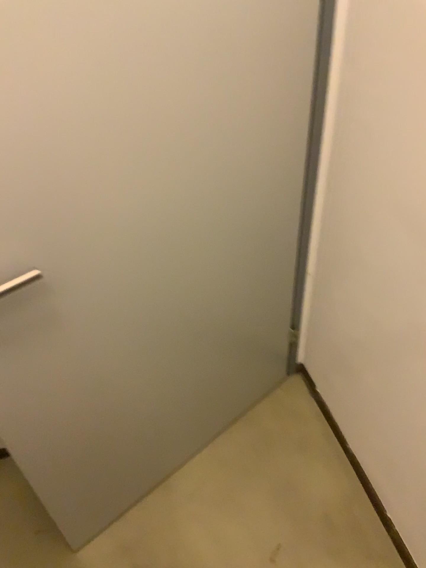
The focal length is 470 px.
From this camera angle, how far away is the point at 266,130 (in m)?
1.09

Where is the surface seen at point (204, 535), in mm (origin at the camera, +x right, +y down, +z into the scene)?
(-23, 759, 1404)

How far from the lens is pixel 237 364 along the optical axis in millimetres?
1521

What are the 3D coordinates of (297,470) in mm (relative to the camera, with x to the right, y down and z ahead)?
(278, 628, 1551)

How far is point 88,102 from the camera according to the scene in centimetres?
76

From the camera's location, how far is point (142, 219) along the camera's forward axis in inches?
37.7

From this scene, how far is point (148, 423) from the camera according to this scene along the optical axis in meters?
1.34

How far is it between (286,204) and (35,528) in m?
1.23

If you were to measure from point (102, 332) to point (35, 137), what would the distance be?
46cm

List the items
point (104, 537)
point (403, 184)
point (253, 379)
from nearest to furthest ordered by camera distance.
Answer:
point (403, 184)
point (104, 537)
point (253, 379)

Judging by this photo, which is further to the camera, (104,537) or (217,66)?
(104,537)

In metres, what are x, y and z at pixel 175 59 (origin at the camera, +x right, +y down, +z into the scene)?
(-0.06, -0.38, 0.83)

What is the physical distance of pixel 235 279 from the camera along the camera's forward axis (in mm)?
1286

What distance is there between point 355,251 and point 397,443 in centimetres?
51

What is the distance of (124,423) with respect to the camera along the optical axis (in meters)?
1.25

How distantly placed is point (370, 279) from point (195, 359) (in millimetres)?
522

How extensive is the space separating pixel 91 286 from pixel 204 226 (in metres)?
0.30

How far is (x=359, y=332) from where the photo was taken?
1.29m

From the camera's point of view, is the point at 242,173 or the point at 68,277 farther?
the point at 242,173

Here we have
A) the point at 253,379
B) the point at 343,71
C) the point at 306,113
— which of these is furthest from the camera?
the point at 253,379

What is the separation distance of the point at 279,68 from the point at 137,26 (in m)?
0.37

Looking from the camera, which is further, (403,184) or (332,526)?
(332,526)

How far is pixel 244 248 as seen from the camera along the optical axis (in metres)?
1.24
